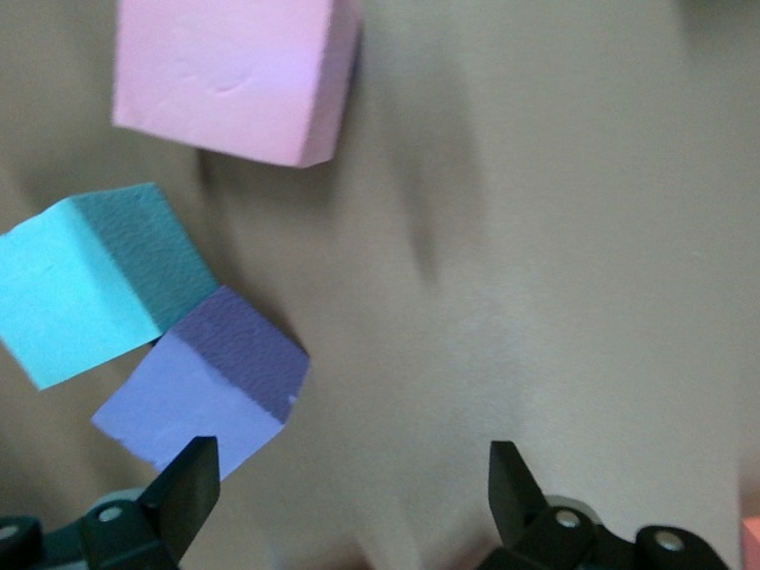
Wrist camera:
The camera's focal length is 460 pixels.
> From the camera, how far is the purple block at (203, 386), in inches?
Approx. 7.2 in
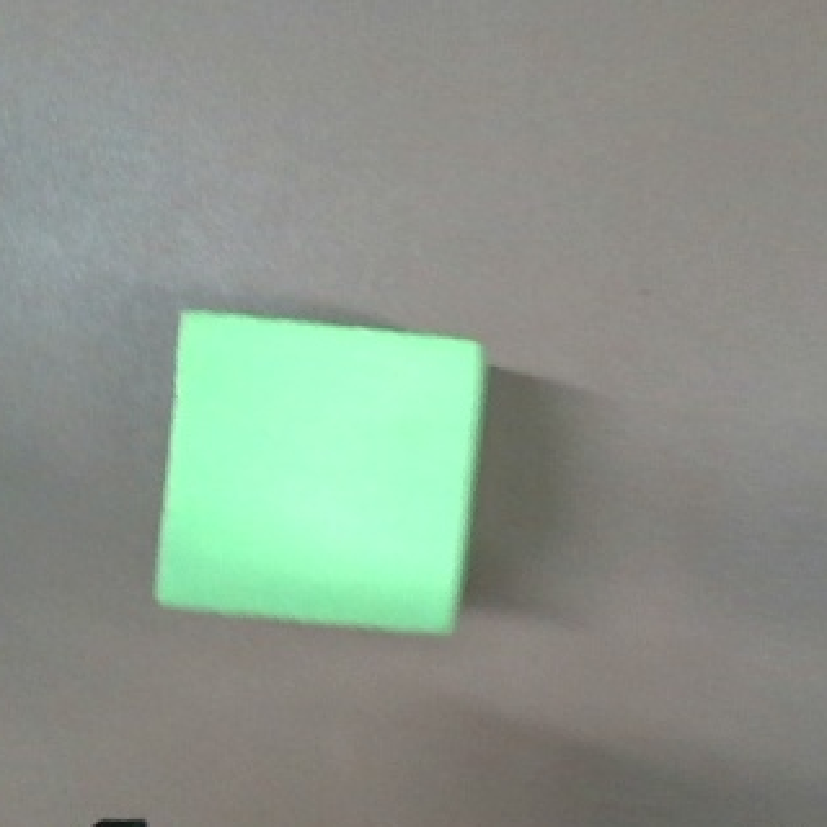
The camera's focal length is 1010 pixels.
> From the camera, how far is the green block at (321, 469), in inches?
Approx. 7.8 in
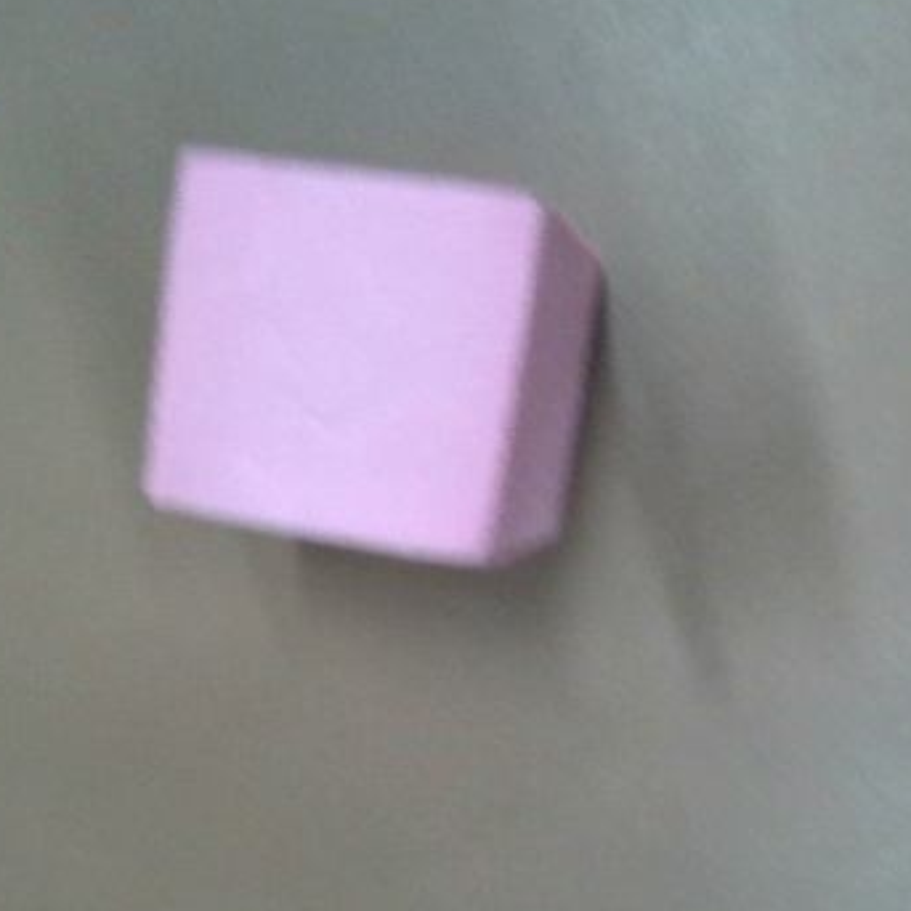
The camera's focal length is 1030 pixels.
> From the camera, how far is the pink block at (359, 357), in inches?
Approx. 6.8 in
